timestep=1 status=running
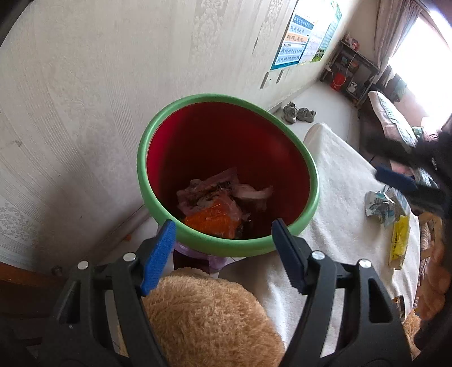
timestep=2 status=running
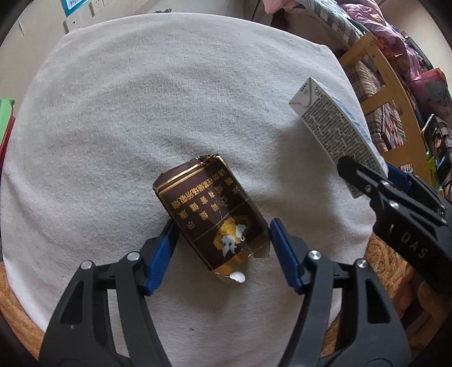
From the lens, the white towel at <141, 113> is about 0.13 m away.
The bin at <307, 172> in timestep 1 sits 0.23 m from the camera.
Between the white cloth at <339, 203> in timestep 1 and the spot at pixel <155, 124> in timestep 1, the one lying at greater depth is the white cloth at <339, 203> in timestep 1.
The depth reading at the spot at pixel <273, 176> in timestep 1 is 0.32 m.
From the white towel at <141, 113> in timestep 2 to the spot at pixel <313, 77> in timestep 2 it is 0.23 m.
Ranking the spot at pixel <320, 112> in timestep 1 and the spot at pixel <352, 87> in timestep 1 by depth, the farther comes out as the spot at pixel <352, 87> in timestep 1.
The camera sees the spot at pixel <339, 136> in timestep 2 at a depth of 0.12 m.
